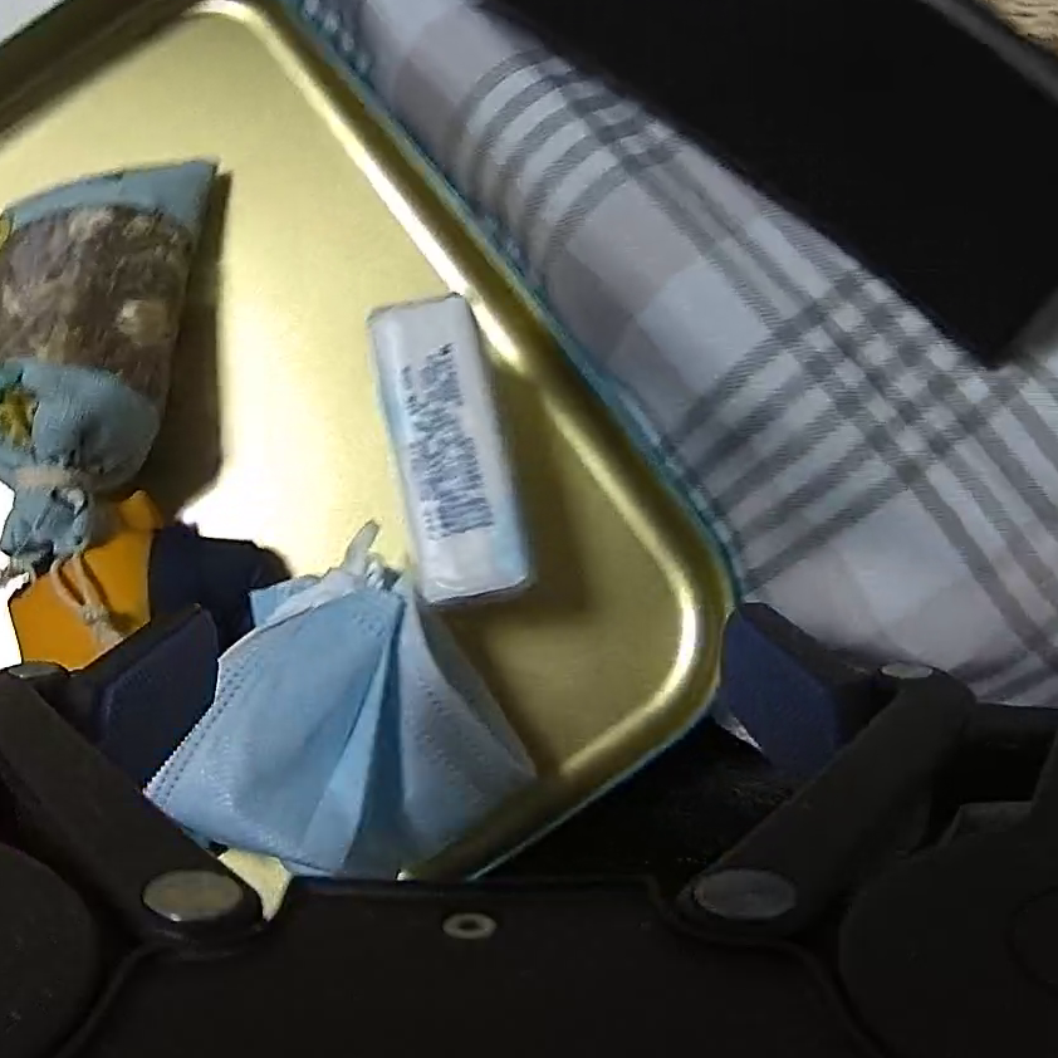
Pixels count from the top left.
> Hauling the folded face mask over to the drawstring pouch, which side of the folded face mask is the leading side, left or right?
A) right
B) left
B
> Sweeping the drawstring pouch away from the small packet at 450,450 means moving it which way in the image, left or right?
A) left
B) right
A
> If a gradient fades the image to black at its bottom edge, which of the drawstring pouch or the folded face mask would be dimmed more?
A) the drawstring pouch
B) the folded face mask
B
